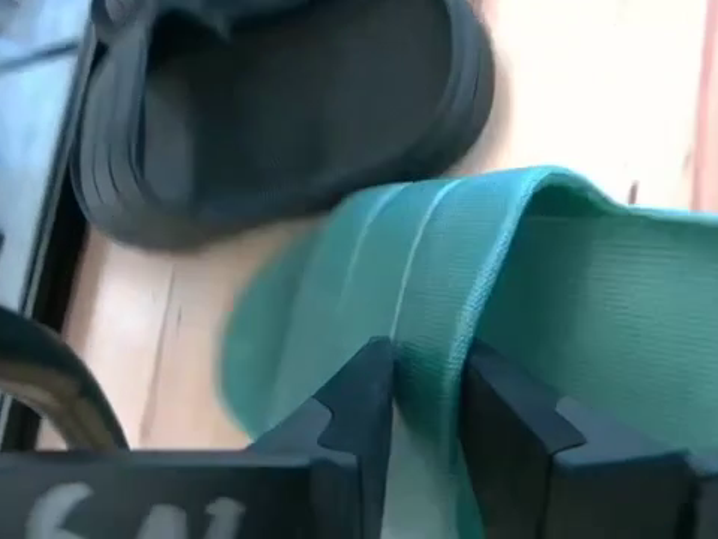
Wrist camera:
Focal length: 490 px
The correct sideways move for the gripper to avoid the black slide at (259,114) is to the right.
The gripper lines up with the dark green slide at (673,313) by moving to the right.
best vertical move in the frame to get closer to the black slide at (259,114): up
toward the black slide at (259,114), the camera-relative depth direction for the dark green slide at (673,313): farther
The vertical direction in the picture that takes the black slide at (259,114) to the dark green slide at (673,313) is down.
